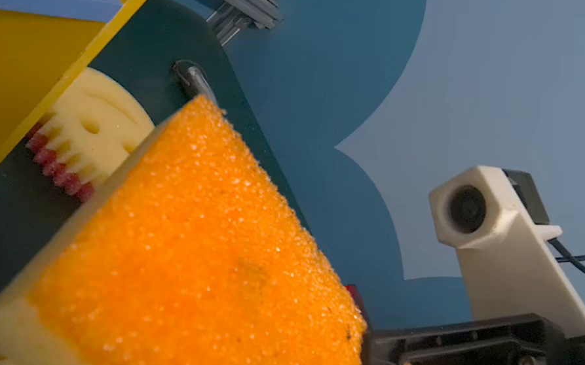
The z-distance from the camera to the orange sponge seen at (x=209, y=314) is 10.2 centimetres.
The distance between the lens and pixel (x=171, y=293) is 9.7 centimetres.
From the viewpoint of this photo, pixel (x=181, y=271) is 10.2 centimetres away.
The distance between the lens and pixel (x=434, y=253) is 63.5 centimetres.
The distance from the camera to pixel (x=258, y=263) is 12.6 centimetres.
